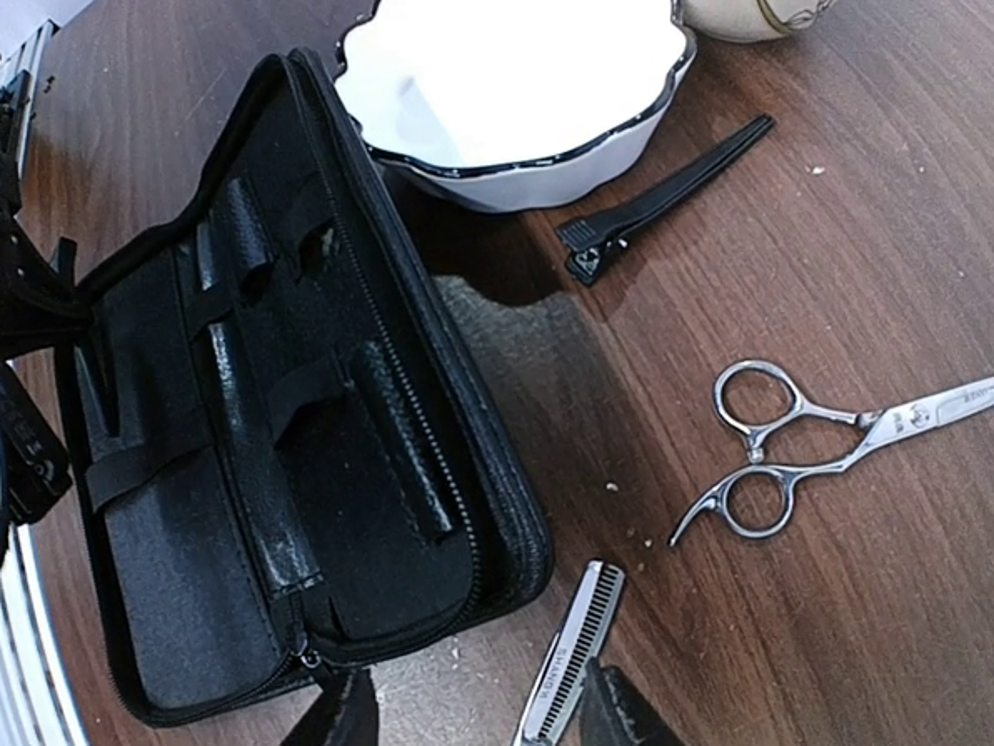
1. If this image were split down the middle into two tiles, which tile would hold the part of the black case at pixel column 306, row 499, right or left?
left
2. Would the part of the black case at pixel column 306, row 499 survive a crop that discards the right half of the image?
yes
